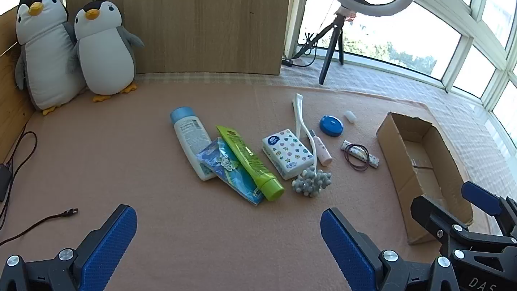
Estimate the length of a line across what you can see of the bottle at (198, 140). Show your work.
True span ≈ 4.7 cm
Edges: (182, 149), (209, 135)
Apparent span = √((209 - 182)² + (149 - 135)²) = 30 px
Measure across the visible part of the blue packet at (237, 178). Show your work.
True span ≈ 11.1 cm
Edges: (207, 146), (258, 202)
Apparent span = √((258 - 207)² + (202 - 146)²) = 76 px
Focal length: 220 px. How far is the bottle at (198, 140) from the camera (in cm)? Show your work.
Distance = focal length × true span / apparent span = 220 × 4.7 / 30 = 34.5 cm
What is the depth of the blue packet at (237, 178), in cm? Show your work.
Distance = focal length × true span / apparent span = 220 × 11.1 / 76 = 32.1 cm
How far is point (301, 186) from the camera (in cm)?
30.2
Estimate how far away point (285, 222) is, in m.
0.283
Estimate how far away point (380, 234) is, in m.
0.264
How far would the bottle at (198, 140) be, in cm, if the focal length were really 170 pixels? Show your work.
Distance = focal length × true span / apparent span = 170 × 4.7 / 30 = 26.6 cm
